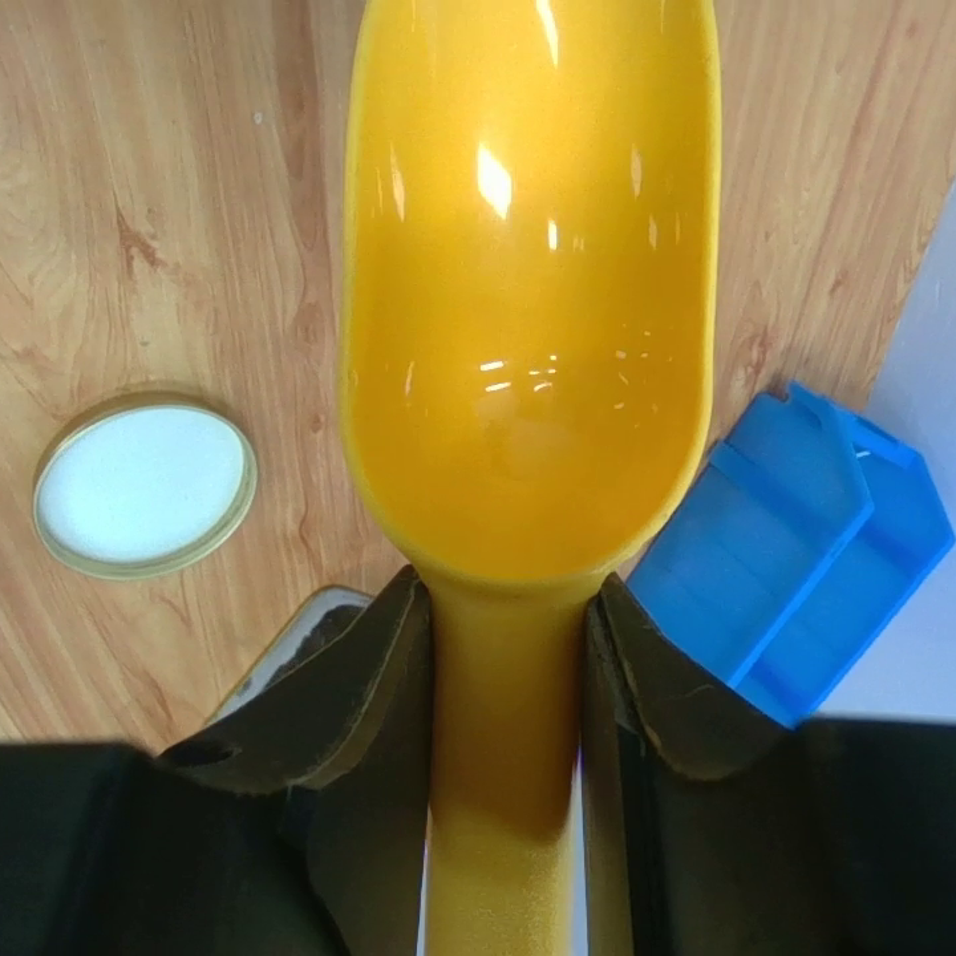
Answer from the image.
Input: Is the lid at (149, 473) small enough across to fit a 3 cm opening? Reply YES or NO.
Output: NO.
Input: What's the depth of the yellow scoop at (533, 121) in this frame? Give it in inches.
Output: It's about 4.3 in away.
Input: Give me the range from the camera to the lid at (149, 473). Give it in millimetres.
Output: Around 343 mm.
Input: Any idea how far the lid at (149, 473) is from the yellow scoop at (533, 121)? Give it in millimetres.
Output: Around 279 mm.
